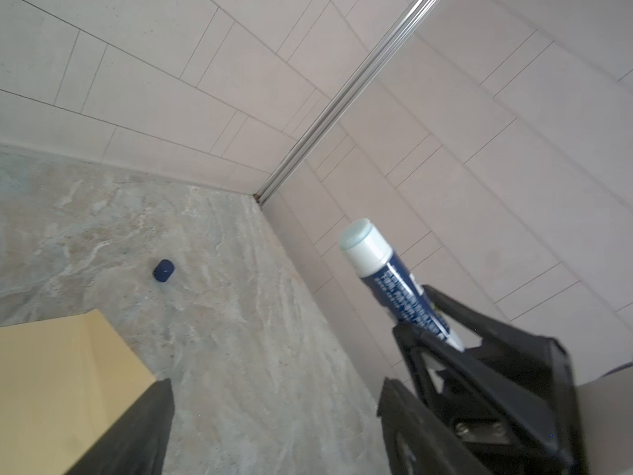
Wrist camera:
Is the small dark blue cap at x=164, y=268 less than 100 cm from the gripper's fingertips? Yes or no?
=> yes
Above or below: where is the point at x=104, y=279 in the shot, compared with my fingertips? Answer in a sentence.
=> The point at x=104, y=279 appears above the fingertips in the shot.
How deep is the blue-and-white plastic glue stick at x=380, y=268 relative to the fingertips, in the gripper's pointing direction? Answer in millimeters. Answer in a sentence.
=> Along the gripper's pointing direction, the blue-and-white plastic glue stick at x=380, y=268 lies ahead of the fingertips by 78 mm.
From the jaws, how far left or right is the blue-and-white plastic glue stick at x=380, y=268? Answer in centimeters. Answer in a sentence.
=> I need to move sideways to line up with the blue-and-white plastic glue stick at x=380, y=268, and the move is 5.9 cm right.
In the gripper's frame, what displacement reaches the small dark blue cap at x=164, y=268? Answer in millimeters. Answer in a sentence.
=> Measured from the fingertips in the gripper's own frame, the small dark blue cap at x=164, y=268 lies 173 mm left, 187 mm down and 334 mm forward.
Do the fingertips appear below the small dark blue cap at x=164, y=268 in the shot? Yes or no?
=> Yes.
